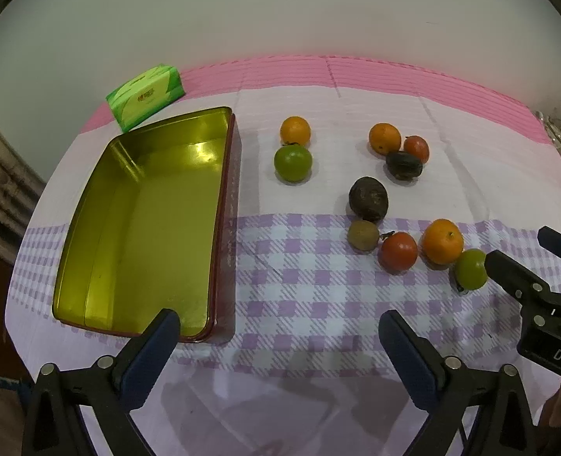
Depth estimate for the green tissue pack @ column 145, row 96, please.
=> 12.2 inches.
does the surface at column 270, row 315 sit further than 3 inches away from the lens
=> Yep.
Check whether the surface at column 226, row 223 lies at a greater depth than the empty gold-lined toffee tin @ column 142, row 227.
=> Nope.
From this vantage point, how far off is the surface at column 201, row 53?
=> 15.5 inches.
